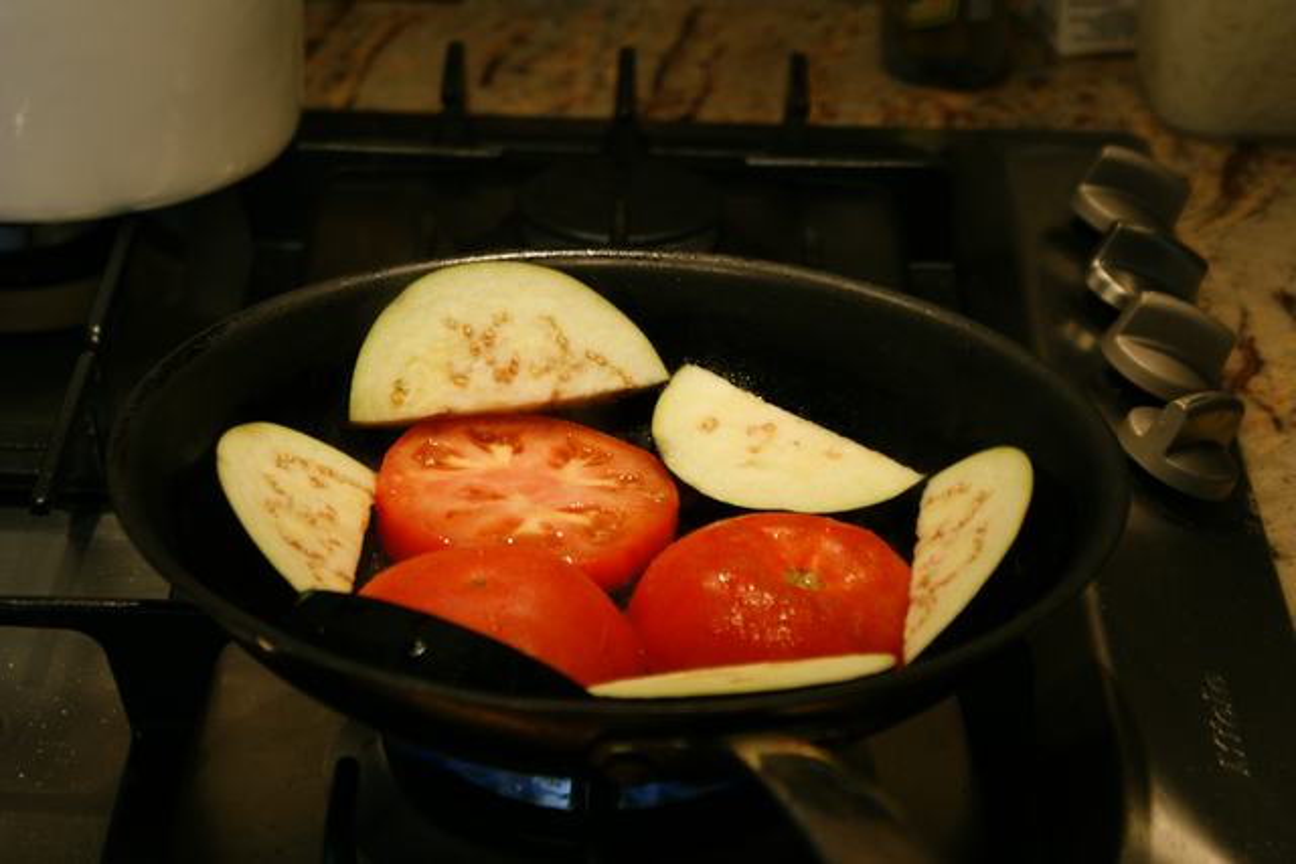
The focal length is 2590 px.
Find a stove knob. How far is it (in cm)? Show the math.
Position in the image: (1187, 442)
Endpoints: (1116, 429), (1236, 460)
Apparent span = sqrt((1236 - 1116)**2 + (460 - 429)**2) = 124 px
Real span ~ 3.9 cm
Depth = focal length * real span / apparent span = 2590 * 3.9 / 124 = 81.5 cm
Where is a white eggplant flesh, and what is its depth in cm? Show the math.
Position in the image: (497, 347)
Endpoints: (359, 359), (642, 334)
Apparent span = sqrt((642 - 359)**2 + (359 - 334)**2) = 284 px
Real span ~ 8.4 cm
Depth = focal length * real span / apparent span = 2590 * 8.4 / 284 = 76.6 cm
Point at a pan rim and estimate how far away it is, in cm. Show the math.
Position in the image: (626, 711)
Endpoints: (108, 484), (1120, 516)
Apparent span = sqrt((1120 - 108)**2 + (516 - 484)**2) = 1013 px
Real span ~ 24.7 cm
Depth = focal length * real span / apparent span = 2590 * 24.7 / 1013 = 63.2 cm
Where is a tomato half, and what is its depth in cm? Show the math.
Position in the image: (525, 492)
Endpoints: (379, 476), (675, 508)
Apparent span = sqrt((675 - 379)**2 + (508 - 476)**2) = 298 px
Real span ~ 8.4 cm
Depth = focal length * real span / apparent span = 2590 * 8.4 / 298 = 73.0 cm
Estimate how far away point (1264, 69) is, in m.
1.058
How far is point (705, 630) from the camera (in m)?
0.676
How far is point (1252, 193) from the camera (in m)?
1.050
